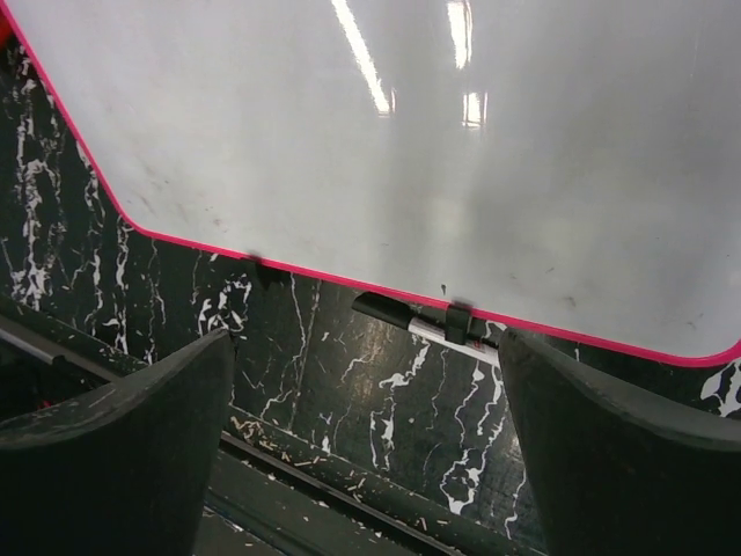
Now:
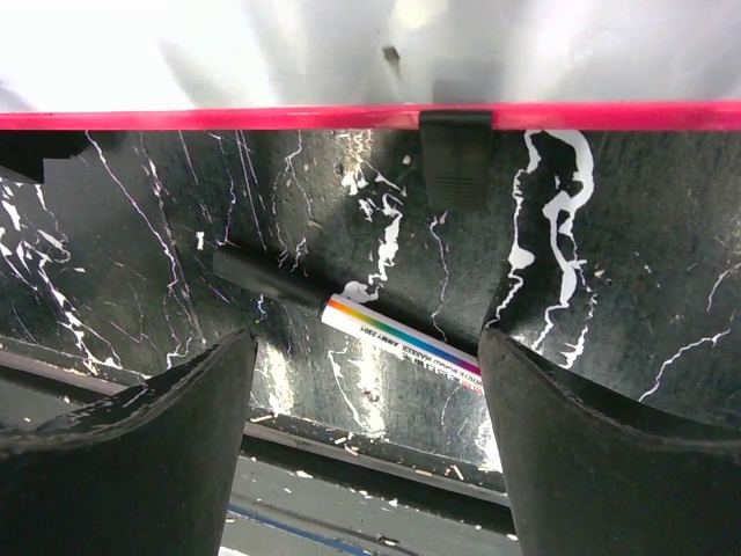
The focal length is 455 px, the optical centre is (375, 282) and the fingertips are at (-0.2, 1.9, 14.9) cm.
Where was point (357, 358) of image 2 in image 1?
[386, 418]
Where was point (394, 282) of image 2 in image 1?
[418, 377]
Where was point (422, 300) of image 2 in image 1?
[429, 389]
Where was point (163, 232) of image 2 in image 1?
[307, 327]
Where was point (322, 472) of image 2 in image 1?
[336, 505]
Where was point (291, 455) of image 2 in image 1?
[317, 492]
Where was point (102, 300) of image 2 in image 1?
[246, 357]
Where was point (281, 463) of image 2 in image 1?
[310, 494]
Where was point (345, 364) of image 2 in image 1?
[379, 421]
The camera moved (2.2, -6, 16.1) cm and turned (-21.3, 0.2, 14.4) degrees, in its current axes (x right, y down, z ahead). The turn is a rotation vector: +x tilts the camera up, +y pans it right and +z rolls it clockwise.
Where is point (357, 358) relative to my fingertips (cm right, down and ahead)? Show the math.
In image 1: (386, 418)
Lens distortion: small
Corrected for the turn = (386, 418) rotated by (21.3, -0.2, -14.4) degrees = (395, 240)
Disparity in y = 240 − 358 = -118 px
Pixels from centre = 240 − 282 = -42 px
Depth = (focal length × move down − pixels from centre × move ahead) ÷ disparity = (455 × (-6) − (-42) × 16.1) ÷ (-118) = (-2730 − (-676.2)) ÷ (-118) = -2053.8 ÷ (-118) = 17.4 cm
Right of the camera = (x − centre x) × depth ÷ focal length = (357 − 375) × 17.4 ÷ 455 = -0.7 cm
Down from the camera = (y − centre y) × depth ÷ focal length = (358 − 282) × 17.4 ÷ 455 = 2.9 cm
From the fingertips = (right, down, depth) − fingertips = (-0.7, 2.9, 17.4) − (-0.2, 1.9, 14.9) = (-0.5, 1.0, 2.5) cm
Between the fingers? no
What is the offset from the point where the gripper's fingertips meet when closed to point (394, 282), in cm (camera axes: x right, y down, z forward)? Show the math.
In image 1: (418, 377)
Lens distortion: small
Corrected for the turn = (418, 377) rotated by (21.3, -0.2, -14.4) degrees = (417, 194)
Disparity in y = 194 − 282 = -88 px
Pixels from centre = 194 − 282 = -88 px
Depth = (focal length × move down − pixels from centre × move ahead) ÷ disparity = (455 × (-6) − (-88) × 16.1) ÷ (-88) = (-2730 − (-1416.8)) ÷ (-88) = -1313.2 ÷ (-88) = 14.9 cm
Right of the camera = (x − centre x) × depth ÷ focal length = (394 − 375) × 14.9 ÷ 455 = 0.6 cm
Down from the camera = (y − centre y) × depth ÷ focal length = (282 − 282) × 14.9 ÷ 455 = 0.0 cm
From the fingertips = (right, down, depth) − fingertips = (0.6, 0.0, 14.9) − (-0.2, 1.9, 14.9) = (0.8, -1.9, 0.0) cm
Between the fingers? maybe
